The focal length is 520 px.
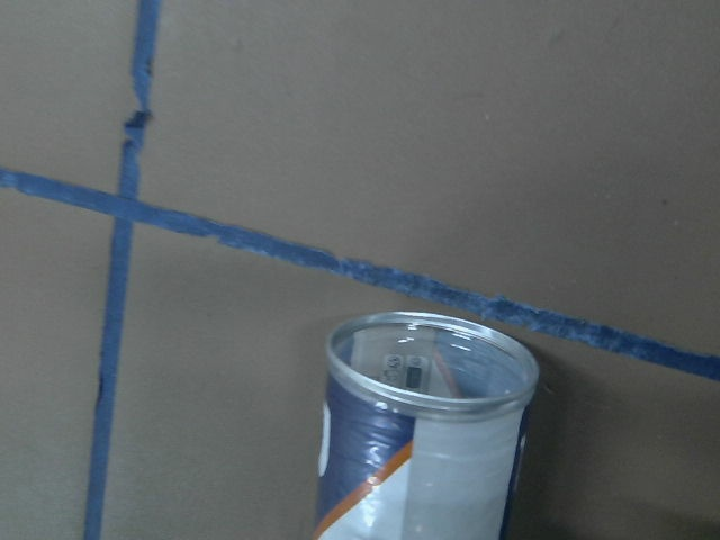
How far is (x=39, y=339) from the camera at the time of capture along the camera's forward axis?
26.4 cm

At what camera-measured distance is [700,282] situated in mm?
202

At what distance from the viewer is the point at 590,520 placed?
0.231m

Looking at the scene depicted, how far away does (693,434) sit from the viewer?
0.215 metres

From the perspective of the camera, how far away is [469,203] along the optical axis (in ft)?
0.692

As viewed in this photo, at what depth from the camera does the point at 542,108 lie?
0.199m

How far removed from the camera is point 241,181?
0.227 m

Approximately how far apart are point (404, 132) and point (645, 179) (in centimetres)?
9.3

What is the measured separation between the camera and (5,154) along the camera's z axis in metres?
0.245

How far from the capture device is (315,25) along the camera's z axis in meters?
0.207

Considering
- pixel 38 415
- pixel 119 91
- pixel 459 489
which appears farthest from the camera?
pixel 38 415

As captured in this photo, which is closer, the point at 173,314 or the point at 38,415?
the point at 173,314

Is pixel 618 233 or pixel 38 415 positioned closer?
pixel 618 233

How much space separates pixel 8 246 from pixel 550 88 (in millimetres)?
257

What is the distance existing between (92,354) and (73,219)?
68mm

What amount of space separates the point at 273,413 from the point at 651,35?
0.721 feet

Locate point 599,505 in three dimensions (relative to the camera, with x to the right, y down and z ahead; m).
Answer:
(0.105, 0.102, 0.229)

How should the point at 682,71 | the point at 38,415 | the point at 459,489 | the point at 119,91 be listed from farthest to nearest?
the point at 38,415
the point at 119,91
the point at 682,71
the point at 459,489

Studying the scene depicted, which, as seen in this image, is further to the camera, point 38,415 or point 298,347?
point 38,415

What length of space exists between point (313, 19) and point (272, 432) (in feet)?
0.604

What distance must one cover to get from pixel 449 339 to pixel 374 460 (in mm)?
70

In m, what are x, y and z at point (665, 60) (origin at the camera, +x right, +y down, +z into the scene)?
(0.110, -0.077, 0.188)

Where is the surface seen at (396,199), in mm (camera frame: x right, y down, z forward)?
(15, -30, 216)
